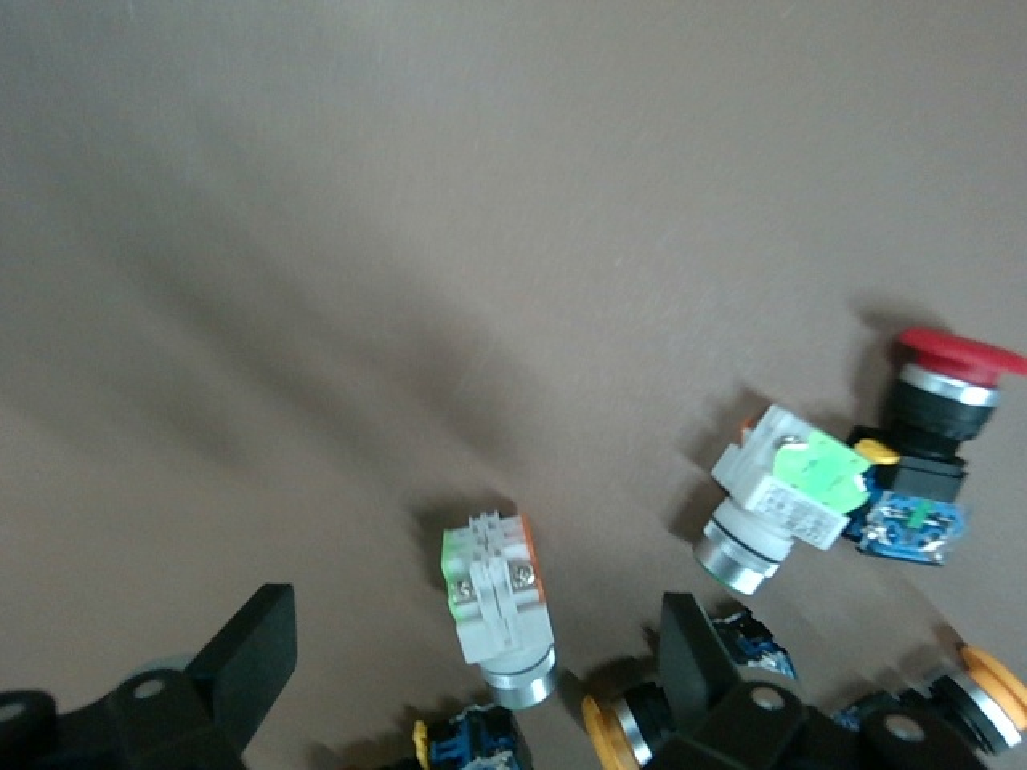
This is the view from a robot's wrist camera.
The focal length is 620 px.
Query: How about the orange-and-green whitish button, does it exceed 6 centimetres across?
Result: nope
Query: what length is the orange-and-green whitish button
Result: 6.9 centimetres
